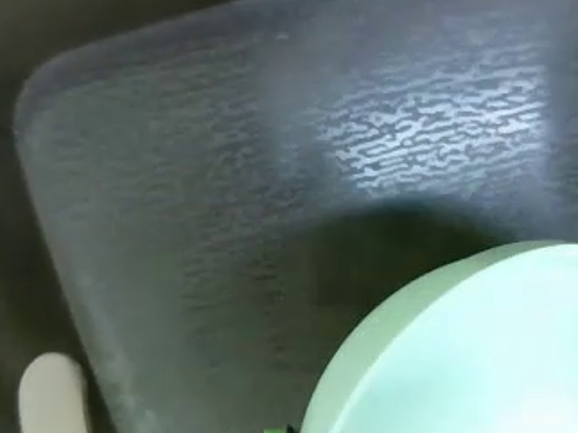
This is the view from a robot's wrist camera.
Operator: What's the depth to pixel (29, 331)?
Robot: 7.1 inches
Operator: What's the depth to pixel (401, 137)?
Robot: 7.4 inches
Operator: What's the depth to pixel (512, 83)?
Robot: 7.4 inches
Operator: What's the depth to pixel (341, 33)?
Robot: 7.0 inches
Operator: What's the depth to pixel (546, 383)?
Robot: 6.3 inches
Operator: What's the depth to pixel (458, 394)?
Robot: 6.2 inches
